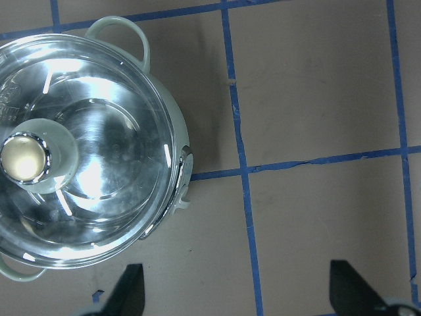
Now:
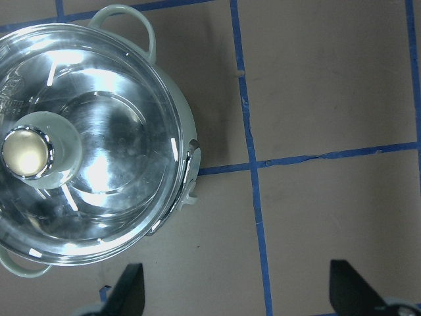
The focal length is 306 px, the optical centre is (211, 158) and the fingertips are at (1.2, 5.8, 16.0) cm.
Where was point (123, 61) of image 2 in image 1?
[118, 70]
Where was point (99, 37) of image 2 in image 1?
[95, 47]
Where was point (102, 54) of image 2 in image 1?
[98, 64]
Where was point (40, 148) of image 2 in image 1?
[38, 153]
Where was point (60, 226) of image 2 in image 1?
[55, 231]
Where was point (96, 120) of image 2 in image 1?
[91, 127]
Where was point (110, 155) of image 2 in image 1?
[104, 161]
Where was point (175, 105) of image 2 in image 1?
[169, 112]
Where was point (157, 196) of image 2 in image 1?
[150, 200]
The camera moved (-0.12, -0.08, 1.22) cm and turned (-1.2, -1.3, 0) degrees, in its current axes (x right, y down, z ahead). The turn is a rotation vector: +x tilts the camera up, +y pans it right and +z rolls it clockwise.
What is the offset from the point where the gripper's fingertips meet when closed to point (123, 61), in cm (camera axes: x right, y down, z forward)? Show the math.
Same point in image 1: (118, 70)
Lens distortion: small
With the camera's turn undone = (118, 70) rotated by (1.2, 1.3, 0) degrees = (125, 64)
Disparity in y = 64 - 61 = 3 px, too small to triangulate
Estimated depth ≈ 31.2 cm
Right of the camera = (x - centre x) · depth / focal length = (123 - 211) · 31.2 / 306 = -9.0 cm
Down from the camera = (y - centre y) · depth / focal length = (61 - 158) · 31.2 / 306 = -9.9 cm
Offset = (right, down, depth) - fingertips = (-9.0, -9.9, 31.2) - (1.2, 5.8, 16.0) = (-10.2, -15.7, 15.2) cm
Between the fingers? no
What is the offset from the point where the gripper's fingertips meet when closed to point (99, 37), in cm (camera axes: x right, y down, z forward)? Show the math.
Same point in image 1: (95, 47)
Lens distortion: small
With the camera's turn undone = (95, 47) rotated by (1.2, 1.3, 0) degrees = (102, 41)
Disparity in y = 41 - 37 = 4 px, too small to triangulate
Estimated depth ≈ 29.9 cm
Right of the camera = (x - centre x) · depth / focal length = (99 - 211) · 29.9 / 306 = -10.9 cm
Down from the camera = (y - centre y) · depth / focal length = (37 - 158) · 29.9 / 306 = -11.8 cm
Offset = (right, down, depth) - fingertips = (-10.9, -11.8, 29.9) - (1.2, 5.8, 16.0) = (-12.1, -17.6, 13.9) cm
Between the fingers? no
